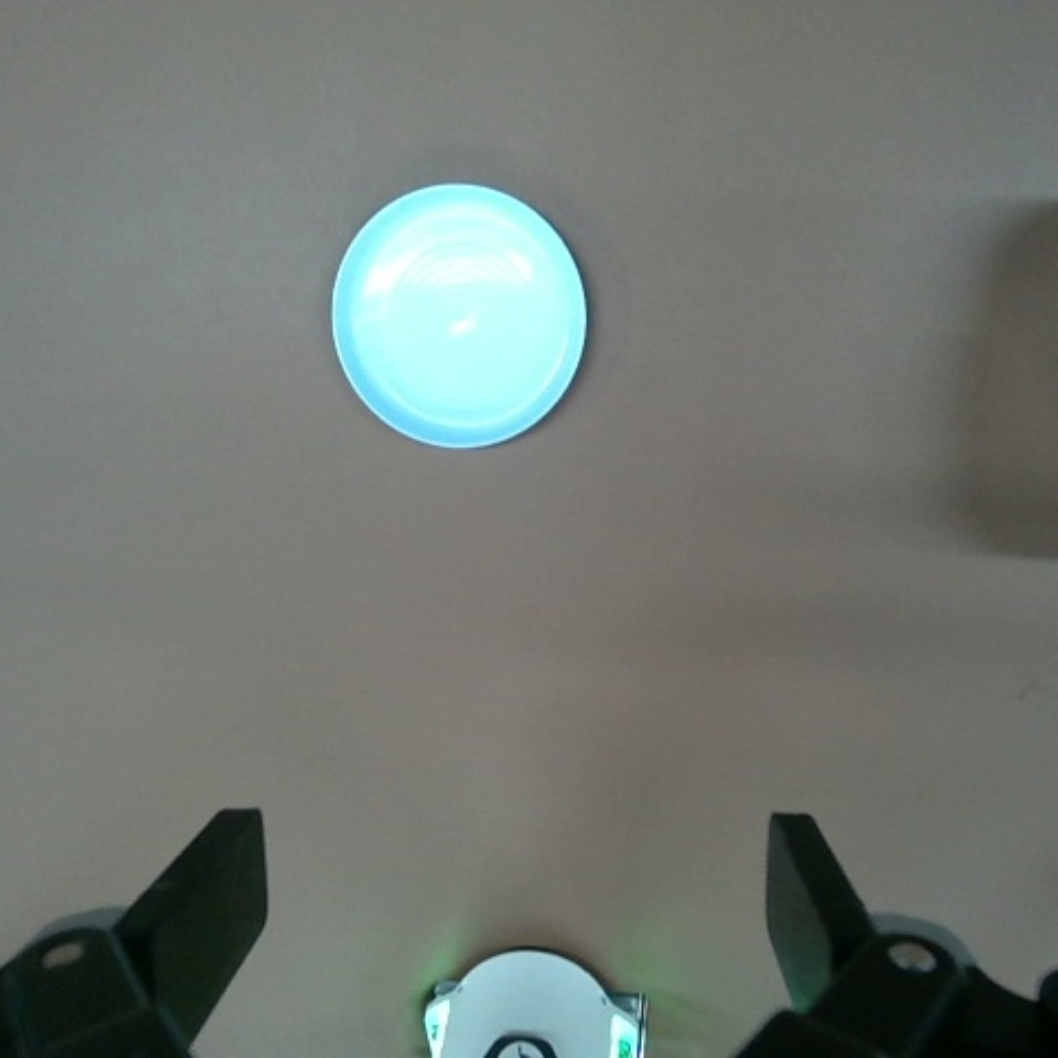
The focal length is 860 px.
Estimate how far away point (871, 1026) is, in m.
0.090
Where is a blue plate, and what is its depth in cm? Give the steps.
Location: (457, 298)
Edges: (459, 186), (459, 446)
Span in pixels = 446 - 186 = 260 px
Physical span ≈ 18.3 cm
Distance from the camera = focal length · physical span / span in pixels = 860 · 18.3 / 260 = 60.5 cm
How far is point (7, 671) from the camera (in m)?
0.716
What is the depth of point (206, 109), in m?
0.609
